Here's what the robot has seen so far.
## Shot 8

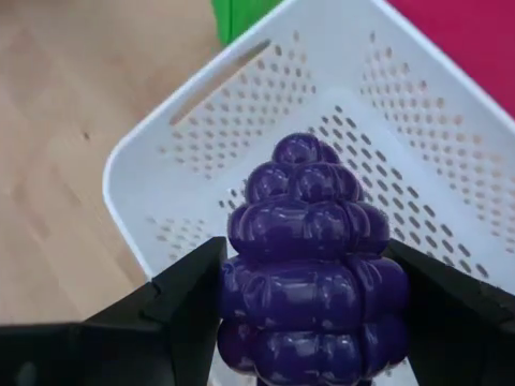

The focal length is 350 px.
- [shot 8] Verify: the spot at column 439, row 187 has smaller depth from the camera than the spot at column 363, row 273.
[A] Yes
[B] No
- B
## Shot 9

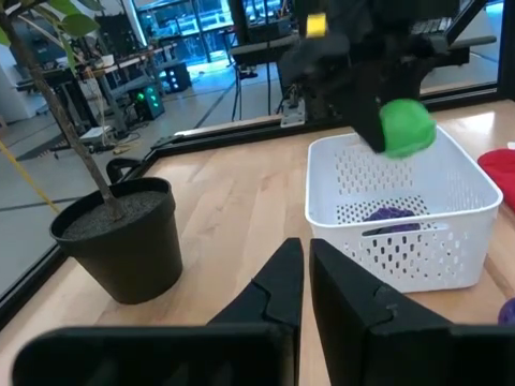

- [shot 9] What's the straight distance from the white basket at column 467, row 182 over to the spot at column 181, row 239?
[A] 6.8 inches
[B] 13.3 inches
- B
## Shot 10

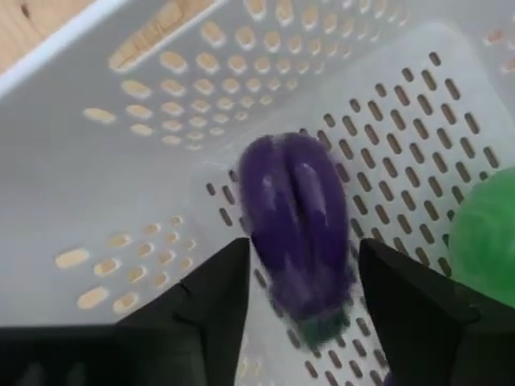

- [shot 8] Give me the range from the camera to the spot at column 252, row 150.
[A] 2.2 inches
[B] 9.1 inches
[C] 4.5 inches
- B
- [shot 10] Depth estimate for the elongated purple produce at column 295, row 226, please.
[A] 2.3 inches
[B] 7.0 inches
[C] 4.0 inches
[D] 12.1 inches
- C
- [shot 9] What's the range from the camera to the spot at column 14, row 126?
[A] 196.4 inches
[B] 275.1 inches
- A
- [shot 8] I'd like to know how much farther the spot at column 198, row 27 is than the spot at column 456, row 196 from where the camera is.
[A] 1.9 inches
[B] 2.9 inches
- B
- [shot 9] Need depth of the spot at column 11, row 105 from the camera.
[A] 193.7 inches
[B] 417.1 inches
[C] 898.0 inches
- A
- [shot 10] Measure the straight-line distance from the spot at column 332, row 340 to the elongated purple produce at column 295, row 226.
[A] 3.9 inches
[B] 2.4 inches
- B
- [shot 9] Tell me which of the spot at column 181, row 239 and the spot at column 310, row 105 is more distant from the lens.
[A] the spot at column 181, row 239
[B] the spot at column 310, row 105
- B
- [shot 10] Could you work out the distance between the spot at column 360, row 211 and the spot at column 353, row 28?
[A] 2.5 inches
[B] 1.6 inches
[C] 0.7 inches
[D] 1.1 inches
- A
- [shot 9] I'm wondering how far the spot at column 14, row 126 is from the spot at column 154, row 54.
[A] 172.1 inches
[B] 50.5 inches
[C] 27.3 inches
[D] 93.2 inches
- D
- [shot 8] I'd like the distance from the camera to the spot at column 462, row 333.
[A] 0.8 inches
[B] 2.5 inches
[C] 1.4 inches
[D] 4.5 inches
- B
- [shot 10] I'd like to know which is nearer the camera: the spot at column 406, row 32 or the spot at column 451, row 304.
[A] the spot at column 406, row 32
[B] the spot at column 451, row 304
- B
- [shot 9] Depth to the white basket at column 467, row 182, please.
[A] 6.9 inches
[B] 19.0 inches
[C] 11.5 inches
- C
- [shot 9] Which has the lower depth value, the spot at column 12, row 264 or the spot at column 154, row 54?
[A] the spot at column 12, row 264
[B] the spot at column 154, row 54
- A
